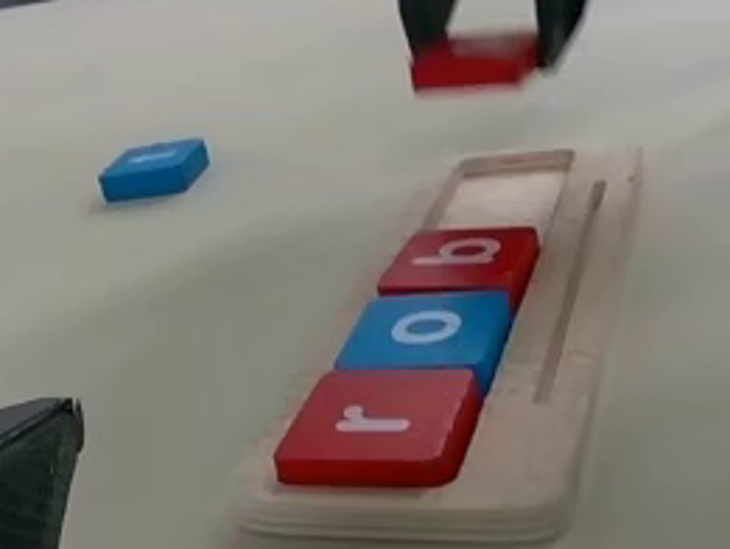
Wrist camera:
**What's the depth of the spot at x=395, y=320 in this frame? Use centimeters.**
23.3 centimeters from the camera.

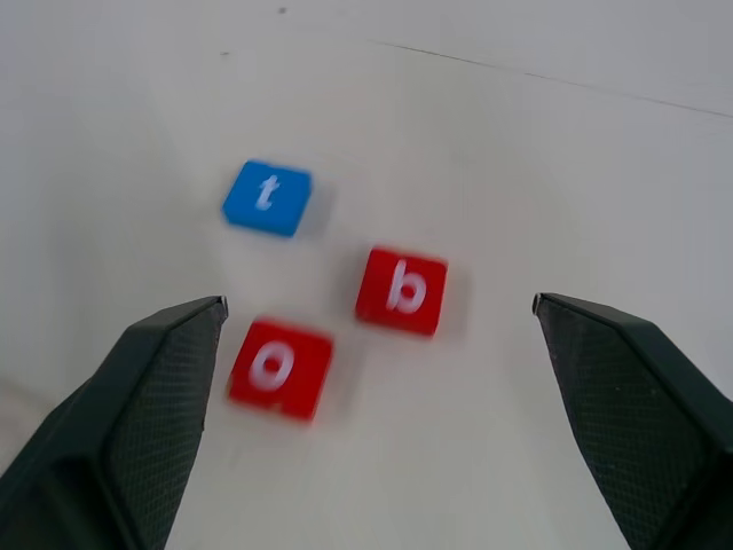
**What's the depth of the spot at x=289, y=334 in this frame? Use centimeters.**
15.8 centimeters from the camera.

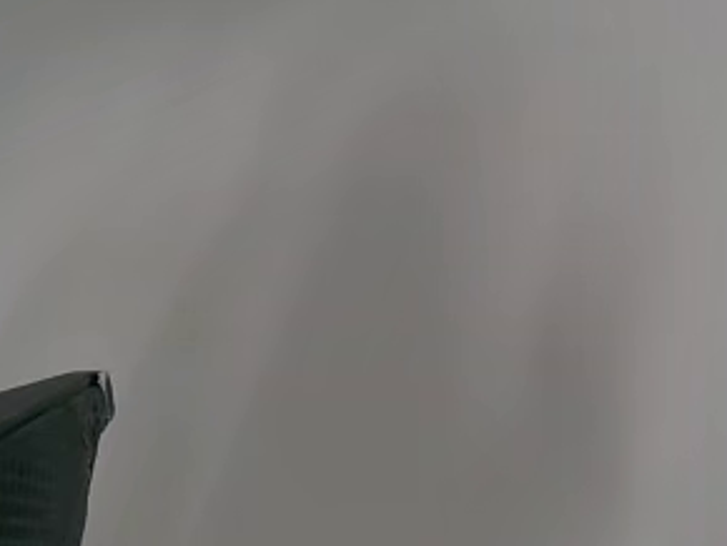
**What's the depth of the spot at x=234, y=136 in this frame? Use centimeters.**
26.5 centimeters from the camera.

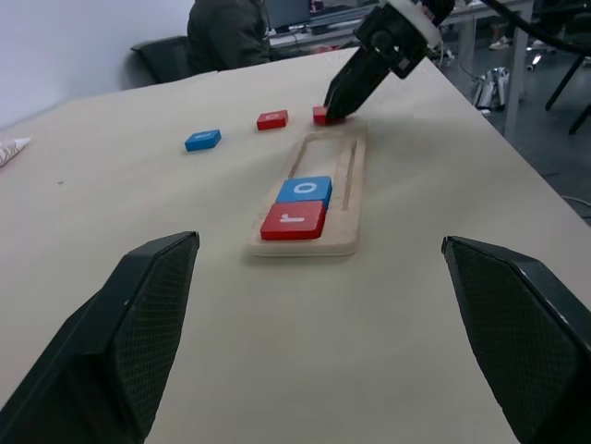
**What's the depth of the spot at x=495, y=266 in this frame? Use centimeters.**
7.8 centimeters from the camera.

